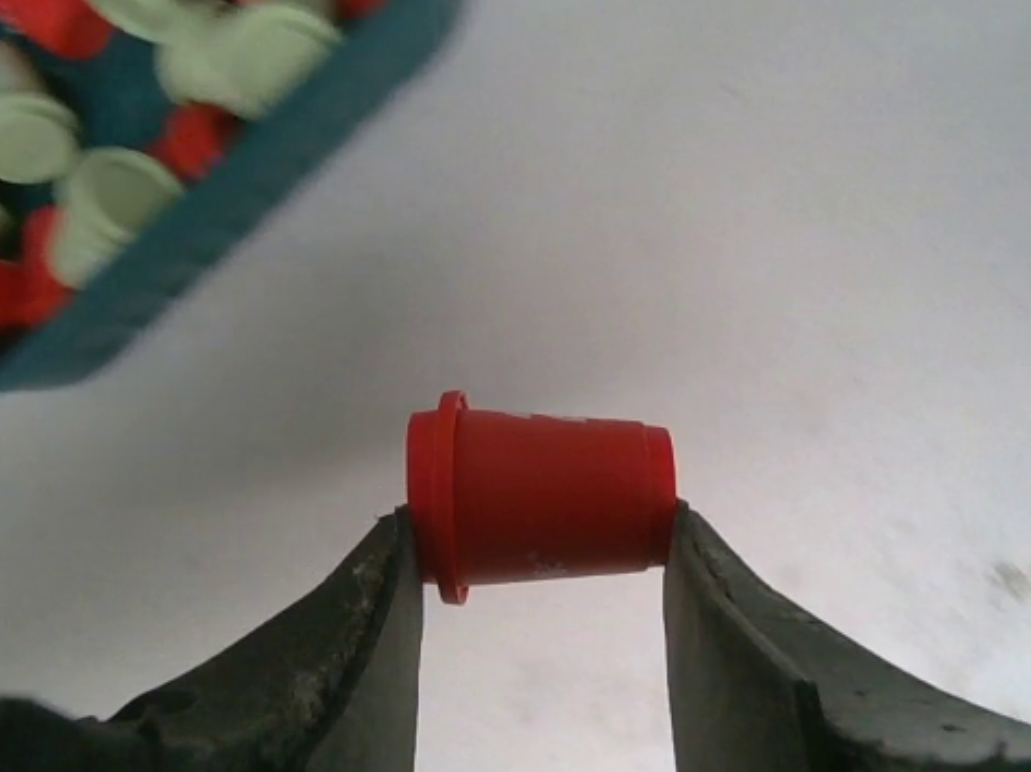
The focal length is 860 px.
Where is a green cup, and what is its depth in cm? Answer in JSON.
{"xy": [18, 129], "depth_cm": 28.4}
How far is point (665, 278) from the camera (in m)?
0.27
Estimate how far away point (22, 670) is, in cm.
30.8
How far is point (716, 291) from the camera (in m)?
0.27
